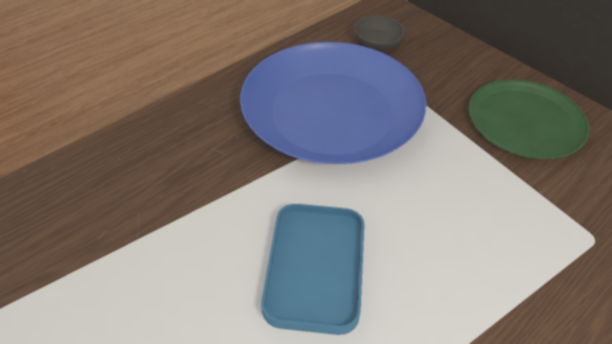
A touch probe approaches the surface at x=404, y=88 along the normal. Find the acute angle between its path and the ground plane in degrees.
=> 56
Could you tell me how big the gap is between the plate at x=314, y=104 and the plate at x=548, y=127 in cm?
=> 5.7
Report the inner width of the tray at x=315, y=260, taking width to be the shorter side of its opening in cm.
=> 8.2
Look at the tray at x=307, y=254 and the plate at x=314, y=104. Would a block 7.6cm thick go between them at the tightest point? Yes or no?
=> No
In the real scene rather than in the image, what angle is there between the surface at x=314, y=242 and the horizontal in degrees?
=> 0
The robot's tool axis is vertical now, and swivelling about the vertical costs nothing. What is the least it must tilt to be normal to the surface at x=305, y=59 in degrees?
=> 33
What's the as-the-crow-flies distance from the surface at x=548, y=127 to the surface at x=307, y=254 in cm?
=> 34.0
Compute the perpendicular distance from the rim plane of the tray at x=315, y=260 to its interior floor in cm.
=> 1.0
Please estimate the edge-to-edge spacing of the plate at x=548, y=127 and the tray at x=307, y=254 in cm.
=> 19.0
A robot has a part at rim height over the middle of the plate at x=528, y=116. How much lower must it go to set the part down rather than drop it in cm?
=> 0.8
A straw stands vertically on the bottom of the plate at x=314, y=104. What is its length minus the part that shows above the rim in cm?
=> 2.4
